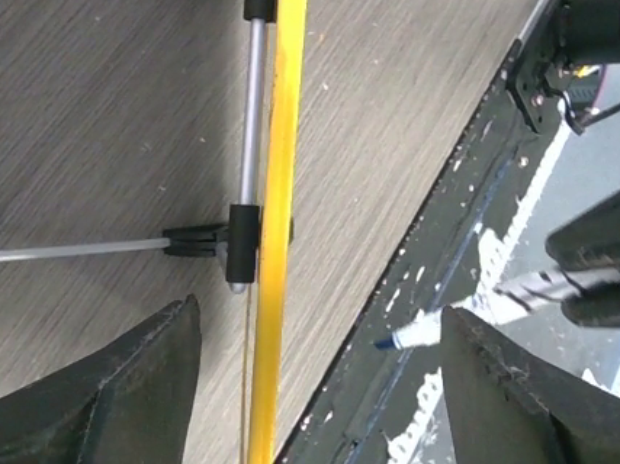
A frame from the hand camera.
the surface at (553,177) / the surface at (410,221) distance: 21.4 cm
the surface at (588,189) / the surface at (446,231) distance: 25.0 cm
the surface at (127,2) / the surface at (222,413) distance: 22.9 cm
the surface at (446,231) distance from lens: 49.5 cm
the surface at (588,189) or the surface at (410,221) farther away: the surface at (588,189)
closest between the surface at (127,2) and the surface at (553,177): the surface at (127,2)
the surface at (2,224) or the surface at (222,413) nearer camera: the surface at (2,224)
